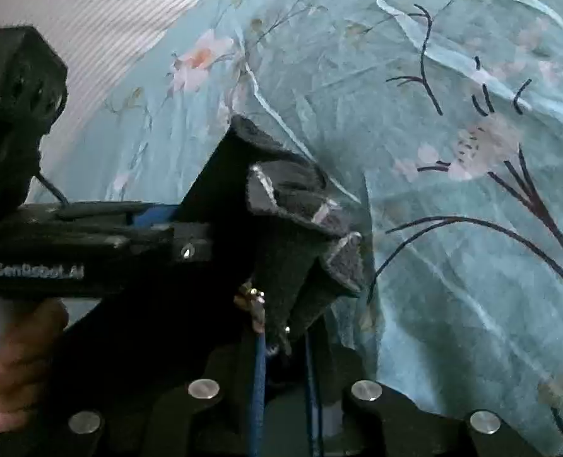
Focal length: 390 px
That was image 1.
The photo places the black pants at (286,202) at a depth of 108 mm.
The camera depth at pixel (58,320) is 147 mm.
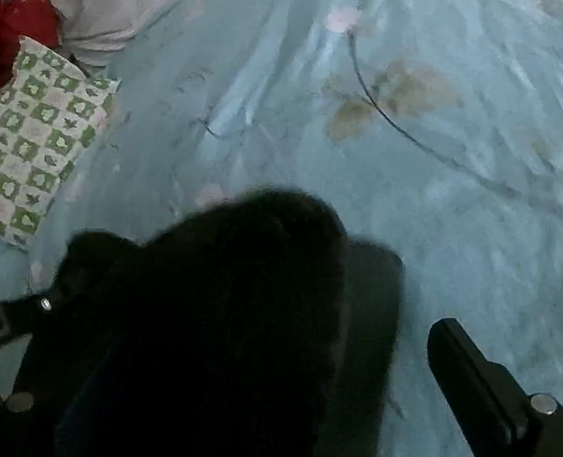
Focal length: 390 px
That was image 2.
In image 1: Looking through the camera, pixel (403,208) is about 117 mm away.
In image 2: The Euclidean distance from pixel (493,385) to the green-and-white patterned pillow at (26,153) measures 665 mm.
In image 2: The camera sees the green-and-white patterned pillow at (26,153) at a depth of 525 mm.
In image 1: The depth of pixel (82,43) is 531 mm.
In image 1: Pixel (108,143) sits 516 mm from the camera.
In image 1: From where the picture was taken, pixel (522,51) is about 103 mm away.
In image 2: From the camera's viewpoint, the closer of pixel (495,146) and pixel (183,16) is pixel (495,146).
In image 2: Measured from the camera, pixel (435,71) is 188 mm away.
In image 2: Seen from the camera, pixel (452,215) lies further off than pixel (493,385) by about 69 mm.
